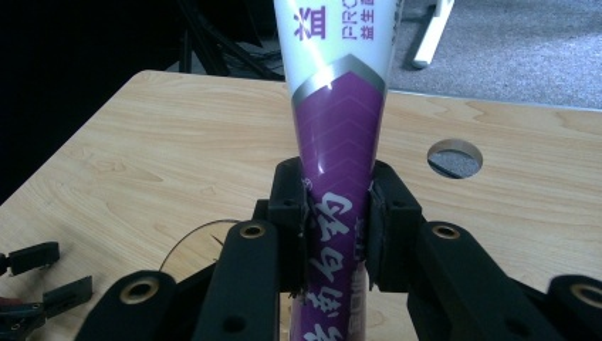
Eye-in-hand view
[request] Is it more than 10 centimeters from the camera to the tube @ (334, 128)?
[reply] no
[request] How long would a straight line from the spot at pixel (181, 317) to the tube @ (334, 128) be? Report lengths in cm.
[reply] 5.5 centimeters
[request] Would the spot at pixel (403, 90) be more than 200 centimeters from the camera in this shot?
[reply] no
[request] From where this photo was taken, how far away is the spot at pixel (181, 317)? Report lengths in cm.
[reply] 6.2 centimeters
